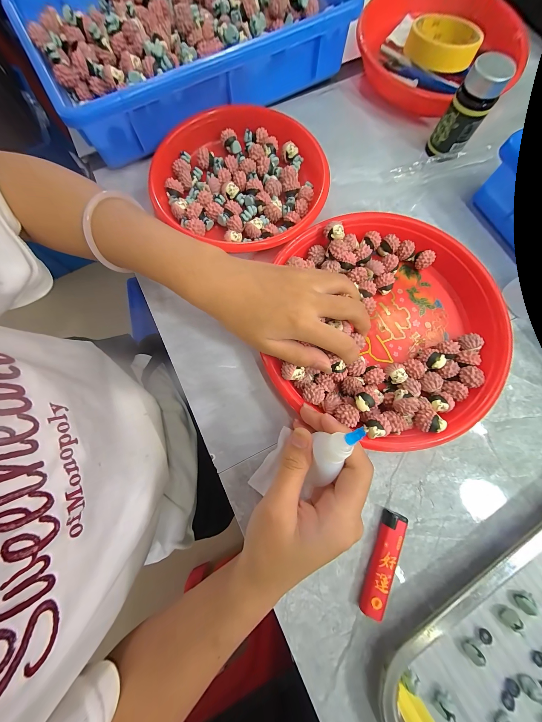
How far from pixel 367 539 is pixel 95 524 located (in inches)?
9.22

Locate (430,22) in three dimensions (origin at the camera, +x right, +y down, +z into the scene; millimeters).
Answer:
(220, -467, 315)

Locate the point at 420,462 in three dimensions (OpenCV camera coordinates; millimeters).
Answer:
(141, 96, 215)

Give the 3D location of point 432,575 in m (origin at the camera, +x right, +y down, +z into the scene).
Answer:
(0.139, 0.184, 0.196)

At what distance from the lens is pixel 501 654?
179 millimetres

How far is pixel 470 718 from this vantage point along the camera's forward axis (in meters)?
0.169

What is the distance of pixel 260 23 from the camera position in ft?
0.891

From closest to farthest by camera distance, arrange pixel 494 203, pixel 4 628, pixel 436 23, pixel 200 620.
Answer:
pixel 4 628, pixel 200 620, pixel 494 203, pixel 436 23

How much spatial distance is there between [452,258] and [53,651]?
0.450 metres

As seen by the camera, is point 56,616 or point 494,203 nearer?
point 56,616

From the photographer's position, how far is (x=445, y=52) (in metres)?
0.293

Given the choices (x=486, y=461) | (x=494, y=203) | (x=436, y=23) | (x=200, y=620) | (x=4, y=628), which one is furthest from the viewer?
(x=436, y=23)

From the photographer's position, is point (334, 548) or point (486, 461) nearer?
point (334, 548)

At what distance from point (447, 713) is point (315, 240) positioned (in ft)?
1.321

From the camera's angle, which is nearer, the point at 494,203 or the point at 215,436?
the point at 215,436

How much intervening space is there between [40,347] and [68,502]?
144 millimetres

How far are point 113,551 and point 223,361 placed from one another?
193 millimetres

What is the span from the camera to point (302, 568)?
141 mm

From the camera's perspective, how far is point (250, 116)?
10.92 inches

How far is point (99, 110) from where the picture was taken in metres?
0.229

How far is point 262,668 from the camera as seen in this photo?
0.401 meters

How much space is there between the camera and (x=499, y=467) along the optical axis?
21.4cm

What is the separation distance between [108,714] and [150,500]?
13.4 centimetres
